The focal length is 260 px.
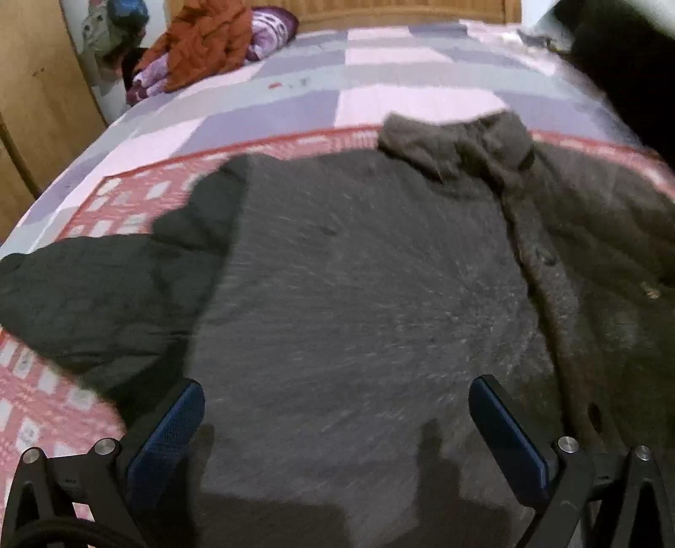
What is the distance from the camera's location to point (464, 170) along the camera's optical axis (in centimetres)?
22.5

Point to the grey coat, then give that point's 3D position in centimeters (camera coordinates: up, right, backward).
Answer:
[359, 274], at (0.2, 1.8, -17.4)

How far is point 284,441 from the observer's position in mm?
112

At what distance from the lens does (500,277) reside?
0.514ft

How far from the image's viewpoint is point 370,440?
0.345ft

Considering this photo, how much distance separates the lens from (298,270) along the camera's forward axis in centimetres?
17.9

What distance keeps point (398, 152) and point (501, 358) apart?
0.214 metres

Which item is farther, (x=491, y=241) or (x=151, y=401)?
(x=491, y=241)

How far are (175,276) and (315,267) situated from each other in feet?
0.304

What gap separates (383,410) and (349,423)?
0.017 m

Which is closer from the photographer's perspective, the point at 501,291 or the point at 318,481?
the point at 318,481

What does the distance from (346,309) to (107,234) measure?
0.330 m

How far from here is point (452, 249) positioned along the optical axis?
17.9 centimetres

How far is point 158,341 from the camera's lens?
13.7cm

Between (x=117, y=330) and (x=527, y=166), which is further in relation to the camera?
(x=527, y=166)

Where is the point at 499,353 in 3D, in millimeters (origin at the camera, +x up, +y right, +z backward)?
(-41, 93, -125)

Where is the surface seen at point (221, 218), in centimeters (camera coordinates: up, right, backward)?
(3.8, -7.0, -16.1)

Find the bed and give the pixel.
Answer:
[401, 97]

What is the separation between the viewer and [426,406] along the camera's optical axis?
0.112m
